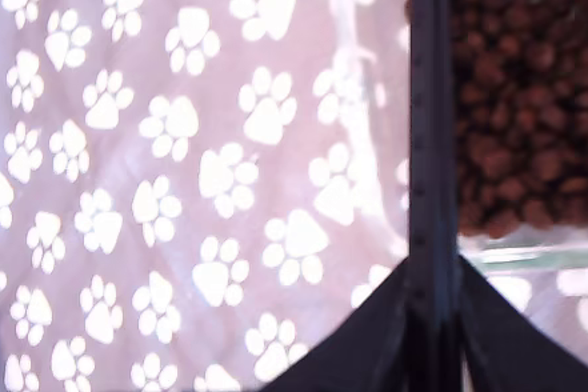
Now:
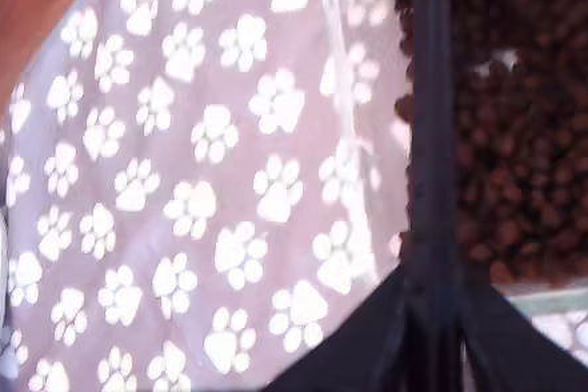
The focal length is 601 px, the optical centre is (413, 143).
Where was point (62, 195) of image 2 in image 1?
[27, 110]
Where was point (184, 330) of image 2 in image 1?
[170, 259]
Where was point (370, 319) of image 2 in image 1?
on the gripper
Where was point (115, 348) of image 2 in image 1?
[97, 277]
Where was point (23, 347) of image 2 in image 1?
[1, 273]
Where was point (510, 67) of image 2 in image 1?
out of view
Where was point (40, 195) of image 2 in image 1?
[4, 110]
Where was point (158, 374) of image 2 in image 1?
[144, 305]
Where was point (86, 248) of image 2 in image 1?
[58, 169]
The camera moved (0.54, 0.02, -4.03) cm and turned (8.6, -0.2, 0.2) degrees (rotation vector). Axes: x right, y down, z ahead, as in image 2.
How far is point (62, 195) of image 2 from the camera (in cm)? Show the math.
Same point in image 1: (27, 110)
Lens distortion: small
Without the rotation = (27, 110) rotated by (-8.6, 0.2, -0.2) degrees = (29, 202)
Shift in x = 29 - 62 = -33 px
Pixels from centre = 29 - 413 = -384 px
Depth = (focal length × move right - pixels from centre × move ahead) / shift = (601 × 0.54 - (-384) × (-4.03)) / (-33) = (324.54 - 1547.52) / (-33) = -1222.98 / (-33) = 37.1 cm
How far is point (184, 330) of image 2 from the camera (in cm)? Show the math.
Same point in image 1: (170, 259)
Lens distortion: small
Without the rotation = (170, 259) rotated by (-8.6, 0.2, -0.2) degrees = (163, 357)
Shift in y = 357 - 330 = 27 px
Pixels from centre = 357 - 143 = 214 px
Depth = (focal length × move down - pixels from centre × move ahead) / shift = (601 × 0.02 - 214 × (-4.03)) / 27 = (12.02 - (-862.42)) / 27 = 874.44 / 27 = 32.4 cm
